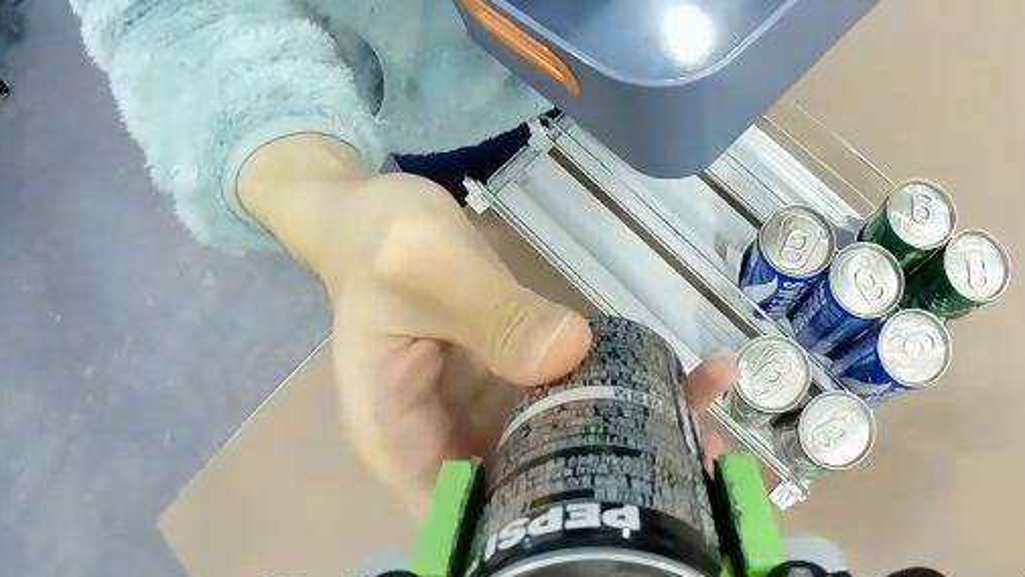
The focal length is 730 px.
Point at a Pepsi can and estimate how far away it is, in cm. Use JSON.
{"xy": [790, 250], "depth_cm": 47.4}
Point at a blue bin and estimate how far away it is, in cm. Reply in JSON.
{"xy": [668, 45], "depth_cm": 39.8}
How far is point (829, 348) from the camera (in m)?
0.542
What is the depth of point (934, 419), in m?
0.567
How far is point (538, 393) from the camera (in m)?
0.163
